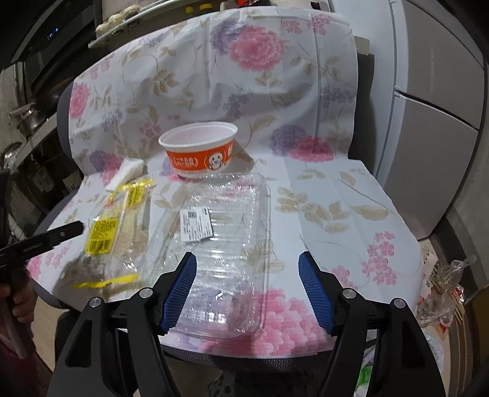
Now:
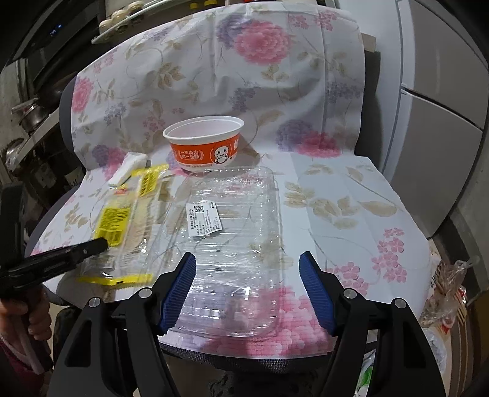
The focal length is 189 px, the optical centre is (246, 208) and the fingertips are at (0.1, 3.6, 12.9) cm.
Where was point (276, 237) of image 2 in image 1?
[263, 243]
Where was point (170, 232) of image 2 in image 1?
[164, 237]
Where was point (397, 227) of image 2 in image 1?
[387, 231]
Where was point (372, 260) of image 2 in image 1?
[362, 263]
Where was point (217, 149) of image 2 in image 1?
[211, 156]
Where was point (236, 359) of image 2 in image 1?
[230, 358]
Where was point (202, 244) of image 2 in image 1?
[194, 249]
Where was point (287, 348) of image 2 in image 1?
[278, 348]
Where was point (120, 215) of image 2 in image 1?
[108, 225]
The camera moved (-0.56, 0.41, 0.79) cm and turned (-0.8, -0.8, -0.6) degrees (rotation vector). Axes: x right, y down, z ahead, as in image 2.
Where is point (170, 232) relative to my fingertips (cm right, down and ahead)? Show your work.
Same point in image 1: (164, 237)
Lens distortion: small
With the camera's turn undone = (164, 237) rotated by (0.8, 0.8, 0.6) degrees = (167, 233)
Disparity in x = 167 − 170 = -3 px, too small to triangulate
Estimated depth ≈ 22.2 cm
Right of the camera ≈ -9.6 cm
Down from the camera ≈ 3.1 cm
From the fingertips = (right, down, depth) − fingertips = (-9.6, 3.1, 22.2) − (0.1, 3.6, 12.9) = (-9.7, -0.5, 9.3) cm
Would the fingertips close on that exact spot? no
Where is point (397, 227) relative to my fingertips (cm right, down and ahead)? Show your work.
Same point in image 1: (387, 231)
Lens distortion: too large to triangulate
Estimated depth ≈ 17.6 cm
Right of the camera ≈ 18.5 cm
Down from the camera ≈ 2.4 cm
From the fingertips = (right, down, depth) − fingertips = (18.5, 2.4, 17.6) − (0.1, 3.6, 12.9) = (18.4, -1.2, 4.7) cm
Would the fingertips close on that exact spot? no
